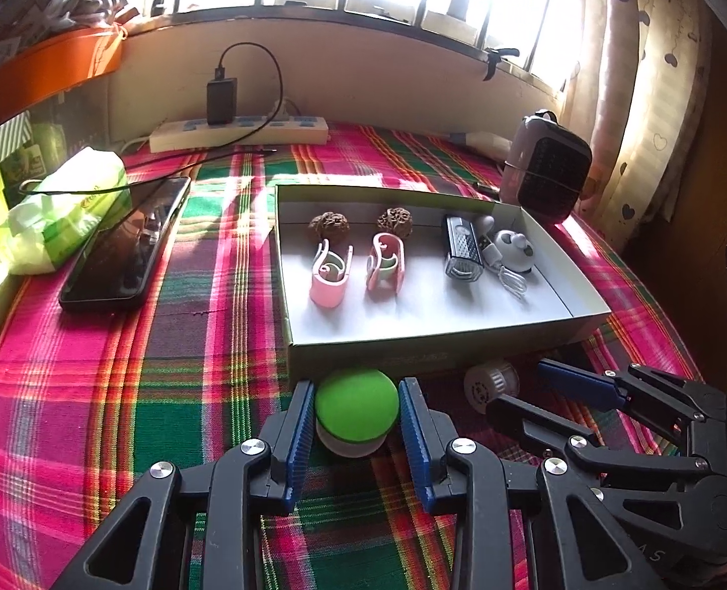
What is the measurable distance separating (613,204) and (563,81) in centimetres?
40.5

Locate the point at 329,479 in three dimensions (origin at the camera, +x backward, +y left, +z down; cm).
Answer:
(-11.6, 1.4, 7.9)

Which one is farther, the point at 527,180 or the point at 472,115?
the point at 472,115

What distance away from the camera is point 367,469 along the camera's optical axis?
0.401ft

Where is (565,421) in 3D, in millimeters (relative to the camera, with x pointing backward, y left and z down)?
(-99, -82, 50)

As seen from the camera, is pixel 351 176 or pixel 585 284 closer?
pixel 585 284

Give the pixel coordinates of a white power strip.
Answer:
[239,131]

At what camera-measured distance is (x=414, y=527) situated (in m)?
0.10

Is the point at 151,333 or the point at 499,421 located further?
the point at 151,333

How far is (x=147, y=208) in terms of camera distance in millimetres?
214

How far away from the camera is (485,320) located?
20.2 cm

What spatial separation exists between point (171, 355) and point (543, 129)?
0.41 meters

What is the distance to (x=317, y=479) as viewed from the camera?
0.12m

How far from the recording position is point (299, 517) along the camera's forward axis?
101 mm

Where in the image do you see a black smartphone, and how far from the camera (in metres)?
[128,246], 0.179 metres

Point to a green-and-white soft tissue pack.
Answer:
(63,208)

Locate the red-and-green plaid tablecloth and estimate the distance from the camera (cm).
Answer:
(105, 379), 11.8 cm

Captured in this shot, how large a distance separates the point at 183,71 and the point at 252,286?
1.468 ft

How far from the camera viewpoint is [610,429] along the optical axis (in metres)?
0.15

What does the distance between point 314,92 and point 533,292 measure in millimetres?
463

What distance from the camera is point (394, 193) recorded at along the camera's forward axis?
0.24 meters
